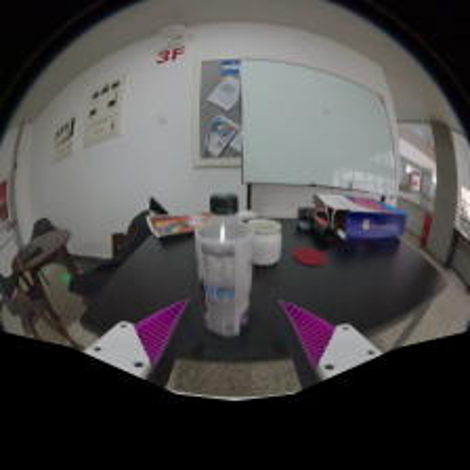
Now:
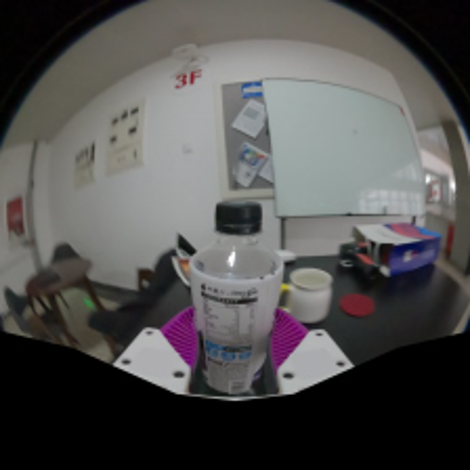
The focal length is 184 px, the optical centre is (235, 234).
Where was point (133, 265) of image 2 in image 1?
[109, 232]
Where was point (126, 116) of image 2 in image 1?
[107, 90]
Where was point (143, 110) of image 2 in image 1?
[124, 83]
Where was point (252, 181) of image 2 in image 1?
[223, 150]
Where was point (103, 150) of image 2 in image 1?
[82, 123]
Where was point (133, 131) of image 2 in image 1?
[112, 103]
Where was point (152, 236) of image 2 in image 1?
[125, 204]
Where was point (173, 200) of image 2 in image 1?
[146, 168]
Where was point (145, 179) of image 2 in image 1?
[121, 149]
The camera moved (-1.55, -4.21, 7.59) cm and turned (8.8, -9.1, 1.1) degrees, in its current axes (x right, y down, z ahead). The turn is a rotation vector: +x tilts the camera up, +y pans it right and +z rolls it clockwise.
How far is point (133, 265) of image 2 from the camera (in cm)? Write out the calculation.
Same point in image 1: (109, 232)
Lens distortion: too large to triangulate
Depth ~ 168.9 cm
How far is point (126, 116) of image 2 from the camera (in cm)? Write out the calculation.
Same point in image 1: (107, 90)
Lens distortion: too large to triangulate
Depth ~ 130.1 cm
